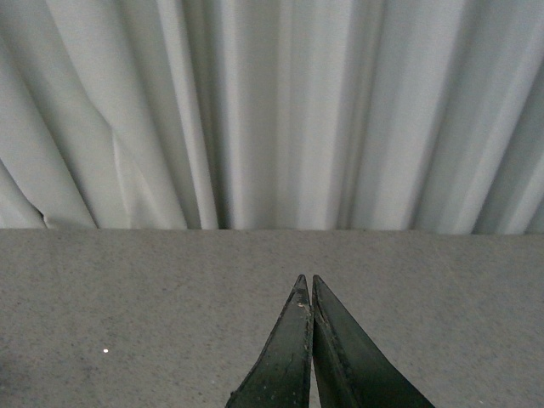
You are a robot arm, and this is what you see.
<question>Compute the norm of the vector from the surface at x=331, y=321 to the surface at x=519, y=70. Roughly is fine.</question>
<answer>It's about 0.53 m.</answer>
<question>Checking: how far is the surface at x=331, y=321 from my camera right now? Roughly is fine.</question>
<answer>Its depth is about 0.08 m.</answer>
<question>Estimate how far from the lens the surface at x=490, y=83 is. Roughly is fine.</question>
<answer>The surface at x=490, y=83 sits about 0.48 m away.</answer>
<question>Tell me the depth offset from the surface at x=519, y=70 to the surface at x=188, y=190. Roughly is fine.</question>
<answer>By about 0.13 m.</answer>
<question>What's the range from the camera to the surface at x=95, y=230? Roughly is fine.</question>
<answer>Its depth is about 0.58 m.</answer>
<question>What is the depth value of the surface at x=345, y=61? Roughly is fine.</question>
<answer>Close to 0.44 m.</answer>
